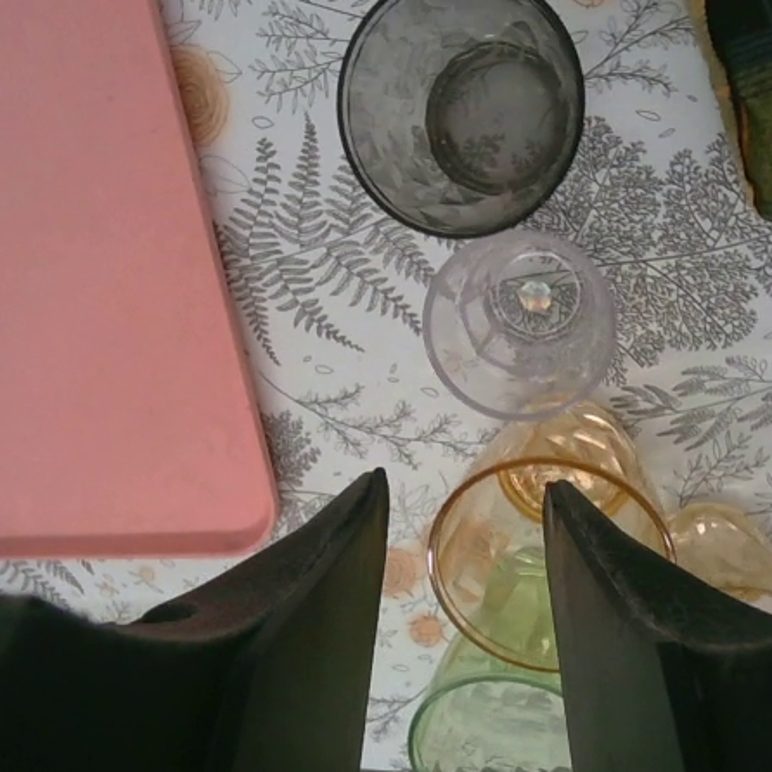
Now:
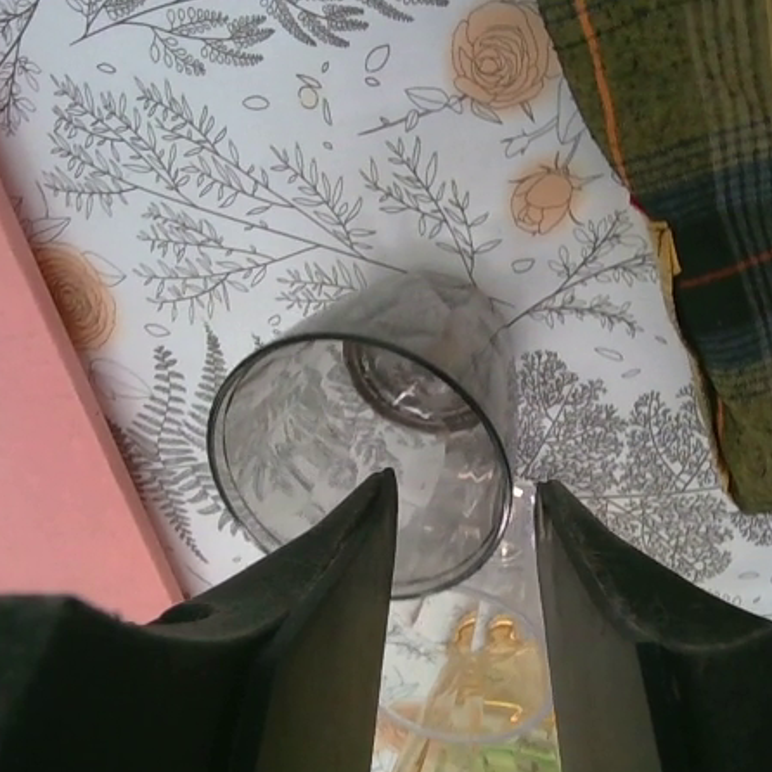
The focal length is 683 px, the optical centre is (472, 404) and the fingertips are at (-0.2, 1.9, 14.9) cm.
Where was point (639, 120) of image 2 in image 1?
out of view
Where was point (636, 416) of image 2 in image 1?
[671, 175]
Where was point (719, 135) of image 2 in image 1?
out of view
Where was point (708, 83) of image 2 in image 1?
out of view
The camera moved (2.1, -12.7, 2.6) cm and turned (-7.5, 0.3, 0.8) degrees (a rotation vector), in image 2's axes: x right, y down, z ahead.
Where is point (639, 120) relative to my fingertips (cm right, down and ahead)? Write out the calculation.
In image 1: out of view, so can't triangulate
Depth ≈ 15.9 cm
Right of the camera = (x - centre x) × depth / focal length = (639 - 472) × 15.9 / 683 = 3.9 cm
Down from the camera = (y - centre y) × depth / focal length = (120 - 404) × 15.9 / 683 = -6.6 cm
Offset = (right, down, depth) - fingertips = (3.9, -6.6, 15.9) - (-0.2, 1.9, 14.9) = (4.1, -8.5, 1.0) cm
Is that point where the fingertips would close? no
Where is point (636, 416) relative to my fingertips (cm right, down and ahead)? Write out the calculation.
In image 1: (671, 175)
Lens distortion: small
Corrected for the turn = (671, 175) rotated by (7.5, -0.3, -0.8) degrees = (674, 68)
Shift in y = 68 - 416 = -348 px
Pixels from centre = 68 - 404 = -336 px
Depth = (focal length × move down - pixels from centre × move ahead) / shift = (683 × (-12.7) - (-336) × 2.6) / (-348) = (-8674.1 - (-873.6)) / (-348) = -7800.5 / (-348) = 22.4 cm
Right of the camera = (x - centre x) × depth / focal length = (636 - 472) × 22.4 / 683 = 5.4 cm
Down from the camera = (y - centre y) × depth / focal length = (416 - 404) × 22.4 / 683 = 0.4 cm
Offset = (right, down, depth) - fingertips = (5.4, 0.4, 22.4) - (-0.2, 1.9, 14.9) = (5.6, -1.5, 7.5) cm
Is that point where the fingertips would close? no
